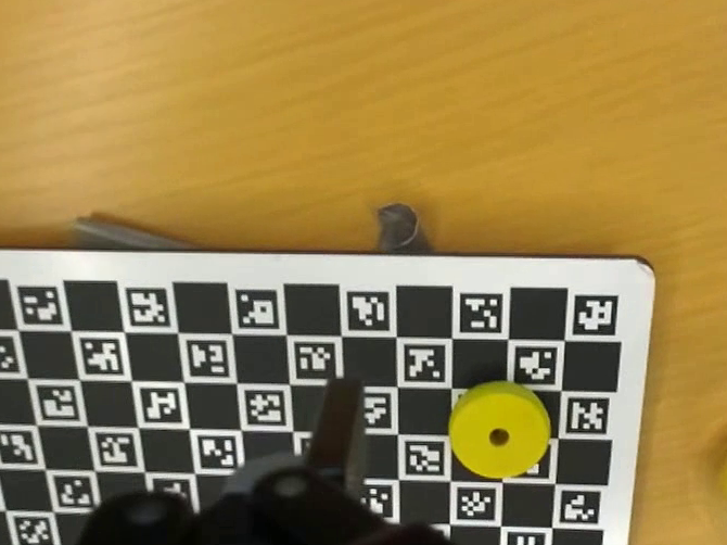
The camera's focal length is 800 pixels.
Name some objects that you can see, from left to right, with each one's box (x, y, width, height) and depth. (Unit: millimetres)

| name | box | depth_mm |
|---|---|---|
| gray metal piece | [71, 215, 124, 35] | 292 |
| gray metal piece | [377, 203, 55, 51] | 285 |
| yellow round disc | [449, 381, 101, 98] | 296 |

